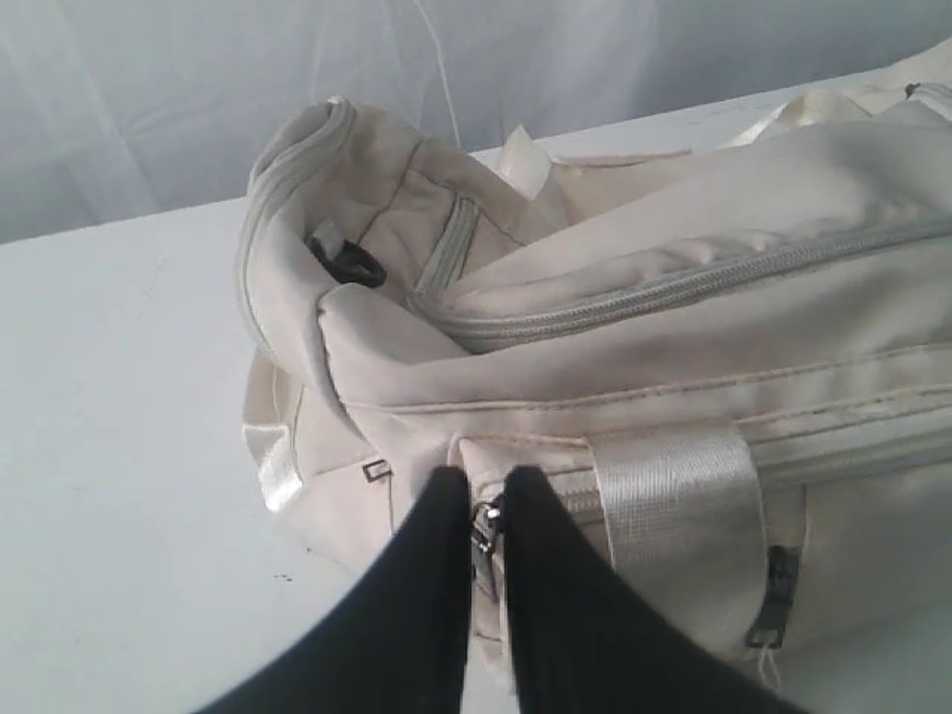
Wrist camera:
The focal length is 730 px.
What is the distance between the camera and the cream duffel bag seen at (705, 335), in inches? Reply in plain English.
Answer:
From the lens, the cream duffel bag is about 7.6 inches away.
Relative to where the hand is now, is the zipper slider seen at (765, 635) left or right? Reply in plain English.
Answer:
To line up with the zipper slider seen at (765, 635), the gripper must shift right.
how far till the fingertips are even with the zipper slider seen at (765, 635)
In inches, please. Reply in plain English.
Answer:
The approach-axis offset between the TCP and the zipper slider seen at (765, 635) is 2.6 inches.
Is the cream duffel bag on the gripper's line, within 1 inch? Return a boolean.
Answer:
false
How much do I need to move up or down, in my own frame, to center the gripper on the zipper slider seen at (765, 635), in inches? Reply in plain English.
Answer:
The TCP, moving up or down in the tool frame to center on the zipper slider seen at (765, 635), needs to go 3.4 inches down.
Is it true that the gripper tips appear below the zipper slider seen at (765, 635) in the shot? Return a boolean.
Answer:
False.
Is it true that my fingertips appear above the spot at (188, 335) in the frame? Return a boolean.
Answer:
False.
